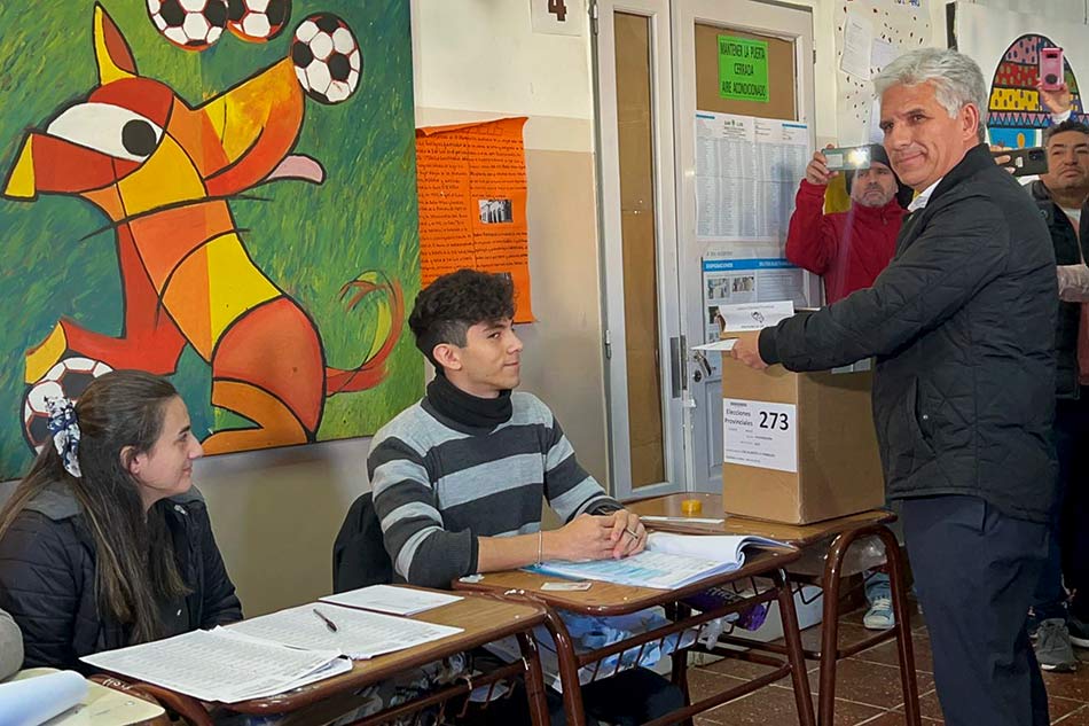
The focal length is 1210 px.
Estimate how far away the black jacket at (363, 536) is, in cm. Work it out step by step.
Edge pixels: (364, 493), (364, 587)
Physical span ≈ 17.9 cm
Span in pixels = 587 − 493 = 94 px
Depth = focal length × physical span / span in pixels = 1210 × 17.9 / 94 = 230.4 cm
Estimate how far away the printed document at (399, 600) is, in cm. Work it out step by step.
Edge pixels: (319, 600), (462, 599)
Physical span ≈ 23.5 cm
Span in pixels = √((462 − 319)² + (600 − 599)²) = 143 px
Depth = focal length × physical span / span in pixels = 1210 × 23.5 / 143 = 198.8 cm
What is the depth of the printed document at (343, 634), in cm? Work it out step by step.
Edge pixels: (227, 627), (460, 630)
Physical span ≈ 34.2 cm
Span in pixels = √((460 − 227)² + (630 − 627)²) = 233 px
Depth = focal length × physical span / span in pixels = 1210 × 34.2 / 233 = 177.6 cm
